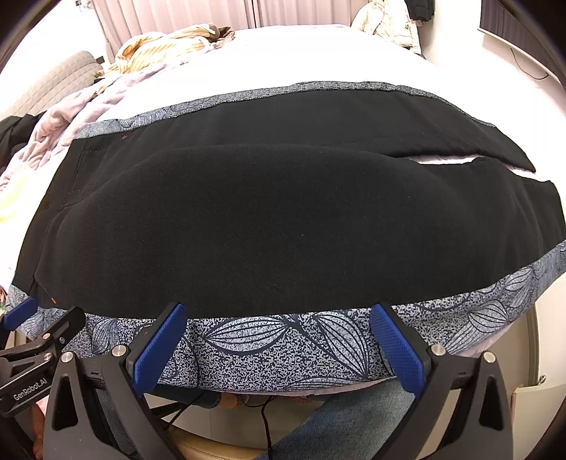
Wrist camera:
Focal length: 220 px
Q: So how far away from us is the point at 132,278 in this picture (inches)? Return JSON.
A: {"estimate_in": 4.7}
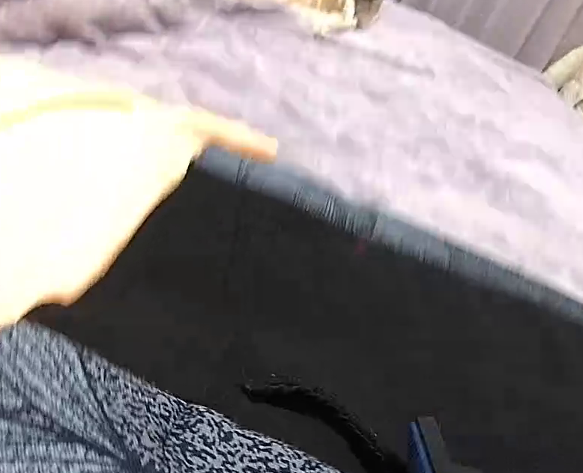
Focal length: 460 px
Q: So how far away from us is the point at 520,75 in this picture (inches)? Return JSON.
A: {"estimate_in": 50.4}
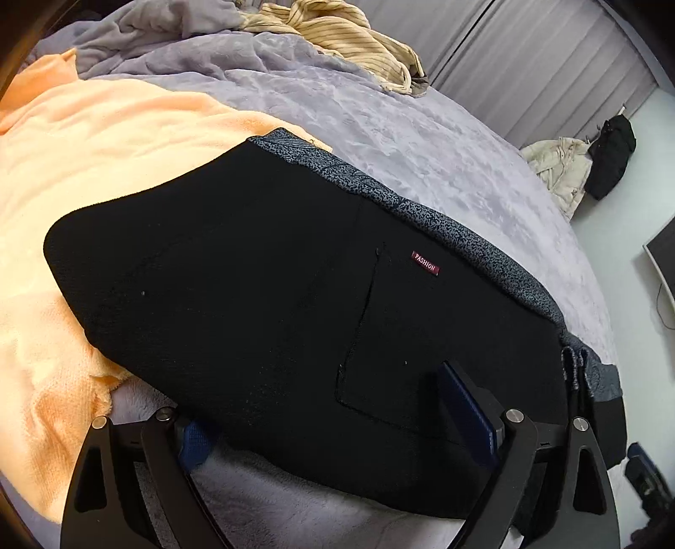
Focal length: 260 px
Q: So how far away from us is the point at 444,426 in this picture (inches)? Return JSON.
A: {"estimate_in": 3.9}
